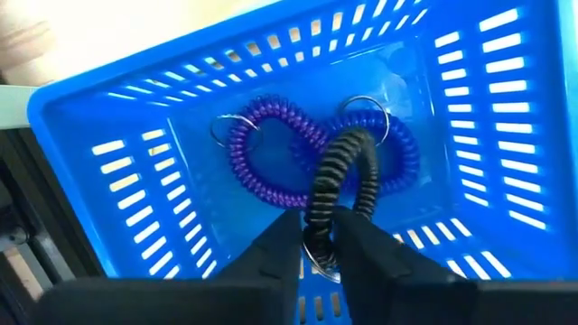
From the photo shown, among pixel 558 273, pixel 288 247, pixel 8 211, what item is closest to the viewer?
pixel 288 247

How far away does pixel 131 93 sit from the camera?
10.1 centimetres

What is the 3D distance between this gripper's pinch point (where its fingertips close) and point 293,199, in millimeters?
26

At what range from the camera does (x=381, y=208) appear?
0.146 meters

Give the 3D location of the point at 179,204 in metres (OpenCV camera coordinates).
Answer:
(-0.054, 0.019, 0.140)

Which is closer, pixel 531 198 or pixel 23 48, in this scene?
pixel 531 198

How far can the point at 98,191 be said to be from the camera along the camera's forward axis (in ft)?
0.333

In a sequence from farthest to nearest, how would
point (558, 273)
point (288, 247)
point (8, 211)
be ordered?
point (8, 211), point (558, 273), point (288, 247)

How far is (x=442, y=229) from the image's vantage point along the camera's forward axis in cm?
13.8

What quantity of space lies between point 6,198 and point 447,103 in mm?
191

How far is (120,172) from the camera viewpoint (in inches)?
4.43

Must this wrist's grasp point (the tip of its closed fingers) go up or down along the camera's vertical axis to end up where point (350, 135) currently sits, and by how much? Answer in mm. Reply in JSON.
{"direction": "up", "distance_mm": 30}

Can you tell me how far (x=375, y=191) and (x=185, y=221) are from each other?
3.54 inches

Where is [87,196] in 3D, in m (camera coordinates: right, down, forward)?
(-0.068, 0.010, 0.097)

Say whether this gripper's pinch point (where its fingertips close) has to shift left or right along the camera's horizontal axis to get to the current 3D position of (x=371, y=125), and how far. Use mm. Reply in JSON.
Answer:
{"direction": "right", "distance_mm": 23}

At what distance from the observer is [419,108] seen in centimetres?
13.3

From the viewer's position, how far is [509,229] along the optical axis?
112mm

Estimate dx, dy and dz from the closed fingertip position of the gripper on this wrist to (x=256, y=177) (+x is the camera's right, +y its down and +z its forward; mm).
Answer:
(-26, -14, 25)

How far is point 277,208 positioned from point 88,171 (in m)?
0.084

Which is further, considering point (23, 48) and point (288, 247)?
point (23, 48)

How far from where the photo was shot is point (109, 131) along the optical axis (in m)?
0.110

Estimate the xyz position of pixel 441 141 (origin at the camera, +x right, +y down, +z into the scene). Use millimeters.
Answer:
(70, -11, 136)

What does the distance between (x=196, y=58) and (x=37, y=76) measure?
109mm

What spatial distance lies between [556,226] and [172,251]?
0.144 meters

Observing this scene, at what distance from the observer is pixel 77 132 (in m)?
0.097

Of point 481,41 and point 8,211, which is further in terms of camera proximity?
point 8,211

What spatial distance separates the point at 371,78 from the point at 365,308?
0.096m
